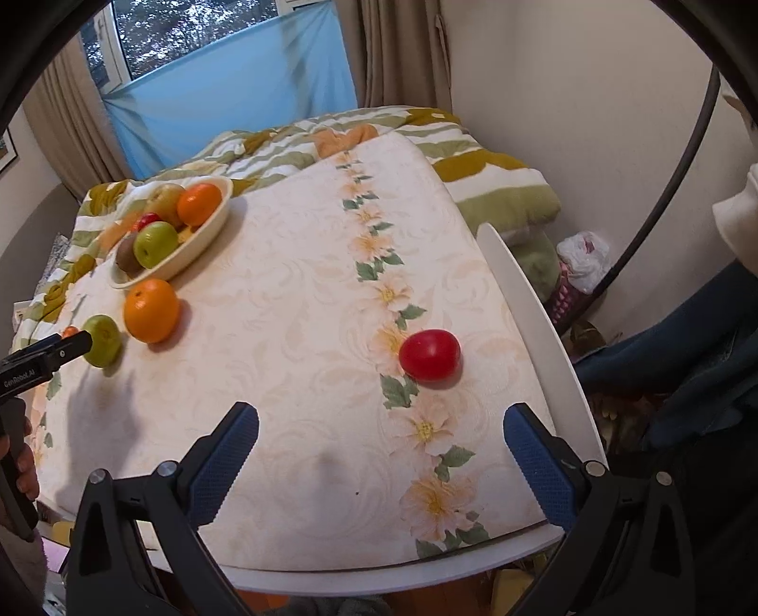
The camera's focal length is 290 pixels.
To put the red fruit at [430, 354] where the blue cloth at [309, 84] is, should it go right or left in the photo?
left

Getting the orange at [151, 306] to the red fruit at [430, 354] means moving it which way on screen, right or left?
right

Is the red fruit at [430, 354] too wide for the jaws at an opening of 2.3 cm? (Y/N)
Y

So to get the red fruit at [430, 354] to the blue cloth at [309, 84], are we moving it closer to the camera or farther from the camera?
farther

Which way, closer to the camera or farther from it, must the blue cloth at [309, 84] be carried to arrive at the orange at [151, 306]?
closer

